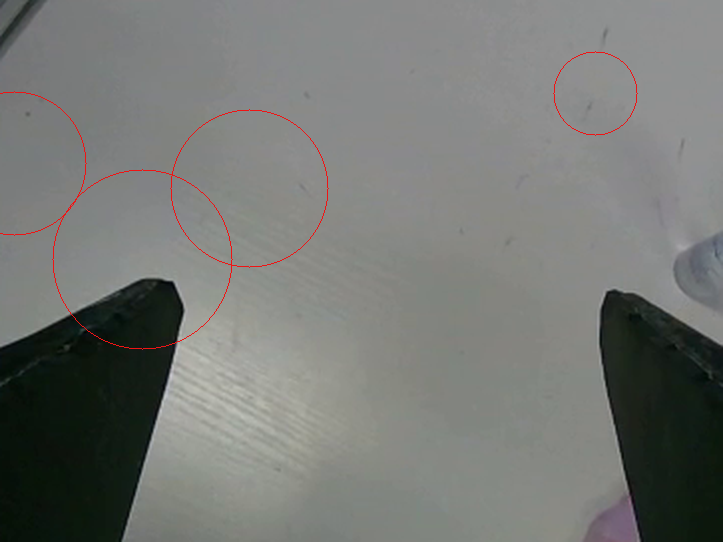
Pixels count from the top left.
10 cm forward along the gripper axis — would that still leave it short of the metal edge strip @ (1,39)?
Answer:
yes
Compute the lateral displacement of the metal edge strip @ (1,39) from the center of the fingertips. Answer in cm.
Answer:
22.3 cm to the left
